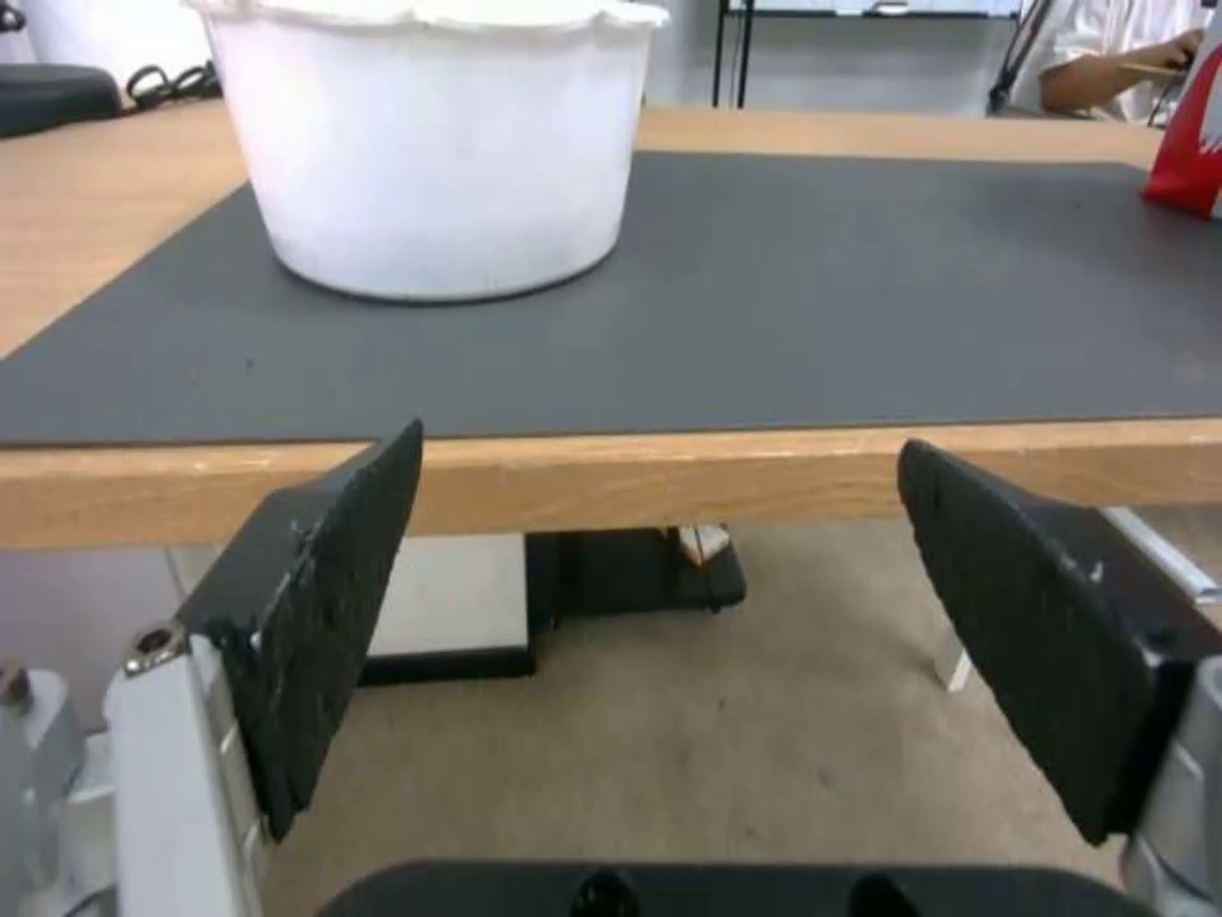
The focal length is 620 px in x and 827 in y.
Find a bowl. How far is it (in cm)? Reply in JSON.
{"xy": [434, 153], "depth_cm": 25.6}
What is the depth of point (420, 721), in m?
1.083
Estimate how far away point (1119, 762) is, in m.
0.075
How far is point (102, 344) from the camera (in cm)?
25.2
